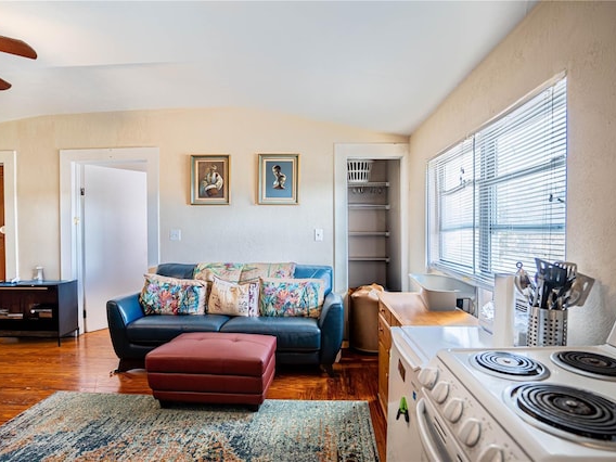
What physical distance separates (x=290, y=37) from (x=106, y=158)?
2744mm

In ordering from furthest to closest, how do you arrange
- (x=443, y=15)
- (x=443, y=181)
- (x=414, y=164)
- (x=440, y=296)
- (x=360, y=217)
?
(x=360, y=217)
(x=414, y=164)
(x=443, y=181)
(x=440, y=296)
(x=443, y=15)

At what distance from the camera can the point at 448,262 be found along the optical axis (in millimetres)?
2493

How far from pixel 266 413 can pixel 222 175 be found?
2.41m

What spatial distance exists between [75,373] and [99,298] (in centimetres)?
133

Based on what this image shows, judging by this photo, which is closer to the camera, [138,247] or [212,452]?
[212,452]

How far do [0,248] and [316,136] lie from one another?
173 inches

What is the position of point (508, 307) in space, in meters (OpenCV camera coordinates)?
(0.78, 0.30, 1.20)

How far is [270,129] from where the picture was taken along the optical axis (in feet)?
11.3

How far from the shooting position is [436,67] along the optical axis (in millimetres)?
2009

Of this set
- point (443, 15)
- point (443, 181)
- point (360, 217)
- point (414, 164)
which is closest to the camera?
point (443, 15)

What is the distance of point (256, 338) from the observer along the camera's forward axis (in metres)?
2.34

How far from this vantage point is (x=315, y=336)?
2556mm

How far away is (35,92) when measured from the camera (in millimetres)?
3054

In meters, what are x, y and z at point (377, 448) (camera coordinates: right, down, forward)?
(0.39, 1.21, 1.73)

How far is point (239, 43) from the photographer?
2118 mm

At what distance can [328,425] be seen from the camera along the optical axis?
6.36 ft

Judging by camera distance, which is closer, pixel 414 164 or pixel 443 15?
pixel 443 15

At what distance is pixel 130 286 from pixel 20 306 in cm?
105

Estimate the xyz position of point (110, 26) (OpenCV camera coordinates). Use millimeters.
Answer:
(-1235, -1277, 1982)

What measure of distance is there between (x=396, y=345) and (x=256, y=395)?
1170 millimetres

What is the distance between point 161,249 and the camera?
3535 millimetres

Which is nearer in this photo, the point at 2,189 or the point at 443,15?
the point at 443,15
